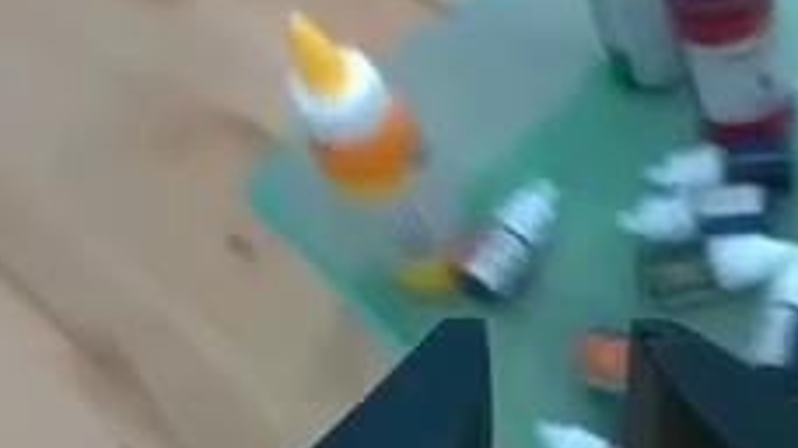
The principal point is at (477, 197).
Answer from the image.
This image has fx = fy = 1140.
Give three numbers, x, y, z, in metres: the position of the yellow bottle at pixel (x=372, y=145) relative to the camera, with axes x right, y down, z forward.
(-0.029, -0.013, 0.355)
